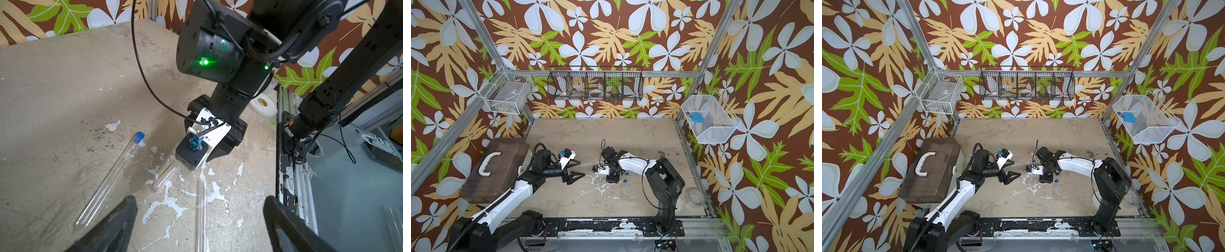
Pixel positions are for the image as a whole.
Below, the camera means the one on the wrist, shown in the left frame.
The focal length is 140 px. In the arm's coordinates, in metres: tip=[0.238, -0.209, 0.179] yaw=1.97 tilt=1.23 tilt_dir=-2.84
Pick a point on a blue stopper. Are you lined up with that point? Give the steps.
Blue stopper: pixel (139, 136)
Going straight down, the gripper lands at: (169, 238)
Error right in the picture: about -0.085 m
Error up in the picture: about 0.149 m
Picture right, in the arm's axes = (cos(yaw), sin(yaw)) = (cos(1.97), sin(1.97)) = (-0.389, 0.921)
Picture up, in the arm's axes = (-sin(yaw), cos(yaw)) = (-0.921, -0.389)
Move = error right * picture right + error up * picture up = -0.085 * (-0.389, 0.921) + 0.149 * (-0.921, -0.389) = (-0.104, -0.136) m
Goal = tip + move = (0.238, -0.209) + (-0.104, -0.136) = (0.134, -0.345) m
Length of the move = sqrt((-0.104)^2 + (-0.136)^2) = 0.171 m
Lined up (within 0.02 m)? 0.171 >= 0.02, so no
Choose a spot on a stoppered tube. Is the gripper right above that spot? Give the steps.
Stoppered tube: pixel (109, 181)
Going straight down, the gripper lands at: (169, 238)
Error right in the picture: about -0.110 m
Error up in the picture: about 0.067 m
Picture right, in the arm's axes = (cos(yaw), sin(yaw)) = (cos(1.97), sin(1.97)) = (-0.389, 0.921)
Picture up, in the arm's axes = (-sin(yaw), cos(yaw)) = (-0.921, -0.389)
Move = error right * picture right + error up * picture up = -0.110 * (-0.389, 0.921) + 0.067 * (-0.921, -0.389) = (-0.019, -0.127) m
Goal = tip + move = (0.238, -0.209) + (-0.019, -0.127) = (0.219, -0.336) m
Length of the move = sqrt((-0.019)^2 + (-0.127)^2) = 0.128 m
Lined up (within 0.02 m)? 0.128 >= 0.02, so no
